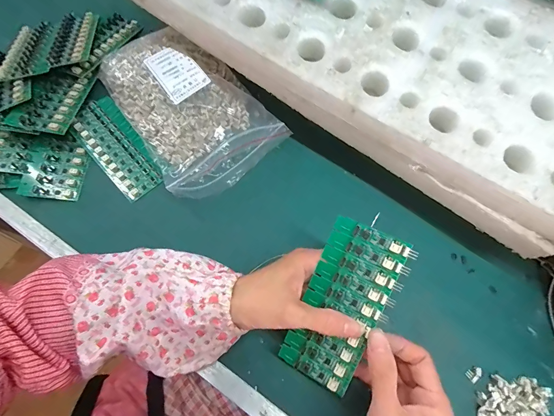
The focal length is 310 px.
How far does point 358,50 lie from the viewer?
293mm

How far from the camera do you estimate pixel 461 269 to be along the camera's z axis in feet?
1.132

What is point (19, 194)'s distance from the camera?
35.2cm

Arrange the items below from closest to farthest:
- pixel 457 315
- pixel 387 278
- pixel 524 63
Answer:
pixel 387 278 < pixel 524 63 < pixel 457 315

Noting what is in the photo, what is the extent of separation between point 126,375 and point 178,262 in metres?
0.288

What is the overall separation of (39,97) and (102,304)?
0.896ft

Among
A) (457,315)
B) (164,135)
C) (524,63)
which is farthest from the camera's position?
(164,135)

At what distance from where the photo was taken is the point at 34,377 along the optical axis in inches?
9.81

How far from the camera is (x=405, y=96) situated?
280 mm

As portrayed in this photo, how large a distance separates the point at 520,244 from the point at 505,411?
0.159m

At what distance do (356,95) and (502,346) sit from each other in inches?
11.64

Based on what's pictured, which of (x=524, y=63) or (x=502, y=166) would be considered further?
(x=524, y=63)

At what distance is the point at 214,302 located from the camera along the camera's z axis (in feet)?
0.836

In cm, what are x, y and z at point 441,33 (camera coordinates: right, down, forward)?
(15.9, -16.9, 29.8)

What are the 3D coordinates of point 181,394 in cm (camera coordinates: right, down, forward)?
(-13.0, 25.4, 42.1)

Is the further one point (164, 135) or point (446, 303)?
point (164, 135)

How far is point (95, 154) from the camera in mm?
373

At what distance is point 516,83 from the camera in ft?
0.927

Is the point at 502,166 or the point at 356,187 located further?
the point at 356,187

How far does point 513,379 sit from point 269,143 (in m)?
0.353

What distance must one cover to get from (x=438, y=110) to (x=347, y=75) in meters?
0.088

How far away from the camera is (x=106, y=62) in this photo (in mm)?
397

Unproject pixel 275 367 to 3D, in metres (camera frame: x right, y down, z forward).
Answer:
(-0.001, 0.156, 0.302)
